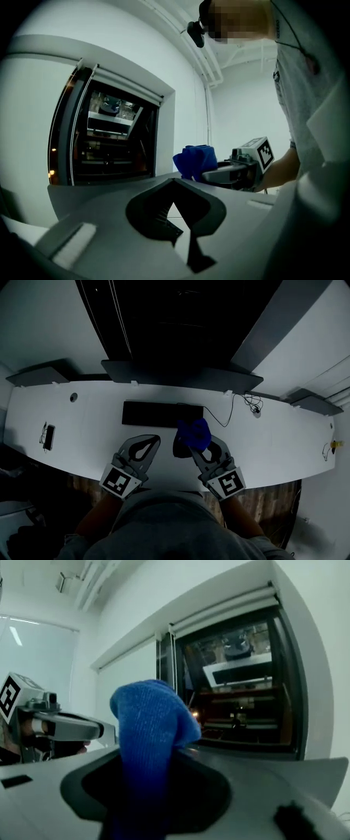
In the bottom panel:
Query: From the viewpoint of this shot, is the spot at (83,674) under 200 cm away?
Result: yes
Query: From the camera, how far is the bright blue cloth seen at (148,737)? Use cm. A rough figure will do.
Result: Looks like 8 cm.
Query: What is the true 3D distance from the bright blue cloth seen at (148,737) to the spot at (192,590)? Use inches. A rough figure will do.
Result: I'd say 28 in.
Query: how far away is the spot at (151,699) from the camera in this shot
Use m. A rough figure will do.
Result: 0.08 m.
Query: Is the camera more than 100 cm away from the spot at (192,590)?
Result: no
